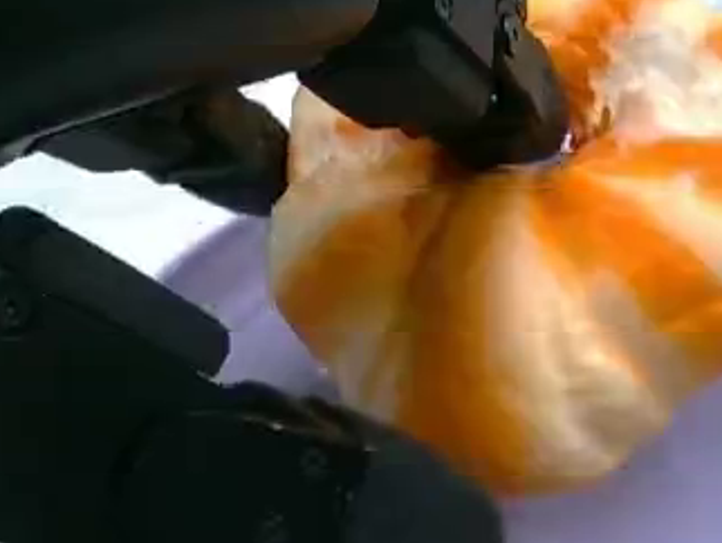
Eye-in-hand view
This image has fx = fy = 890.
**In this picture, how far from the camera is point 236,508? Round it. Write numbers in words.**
Ten centimetres.

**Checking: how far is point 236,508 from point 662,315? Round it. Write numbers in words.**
Seven centimetres.

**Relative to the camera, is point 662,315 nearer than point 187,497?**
Nope.

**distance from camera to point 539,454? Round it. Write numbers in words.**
Thirteen centimetres.

